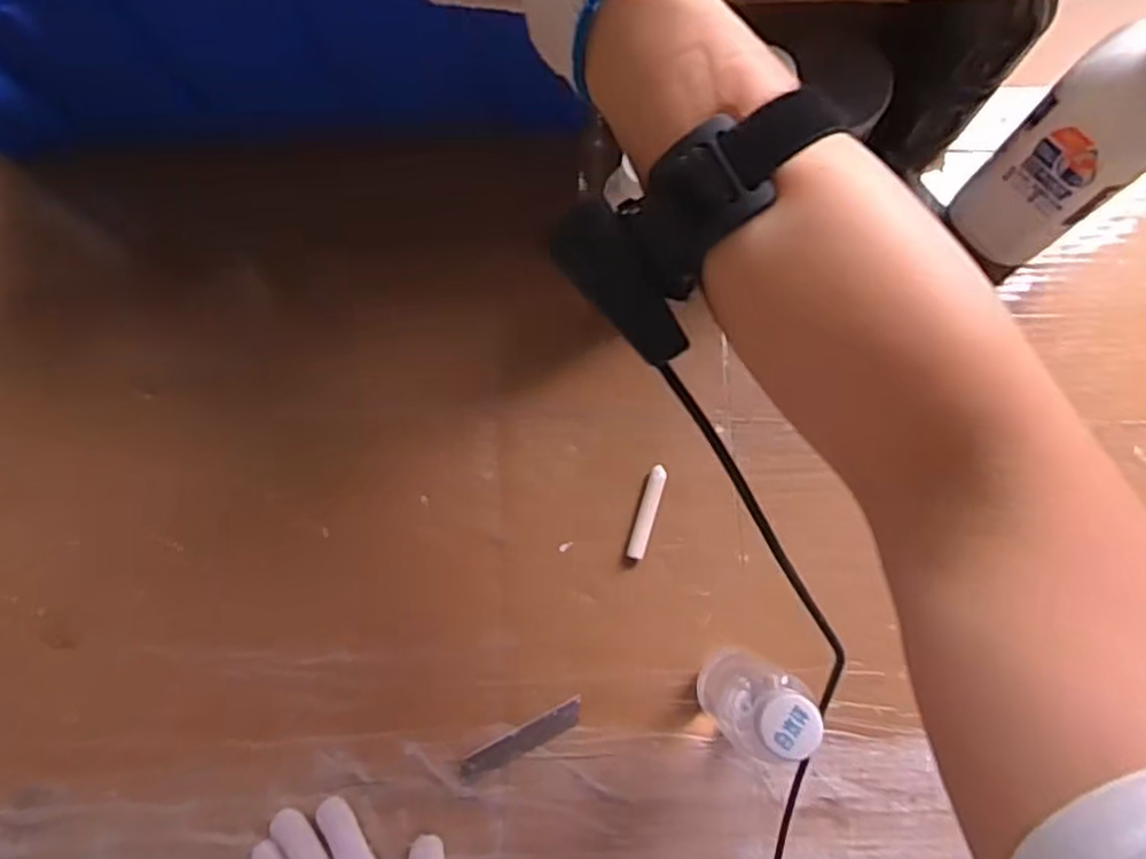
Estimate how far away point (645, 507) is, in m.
0.567
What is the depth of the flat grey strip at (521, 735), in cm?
54.8
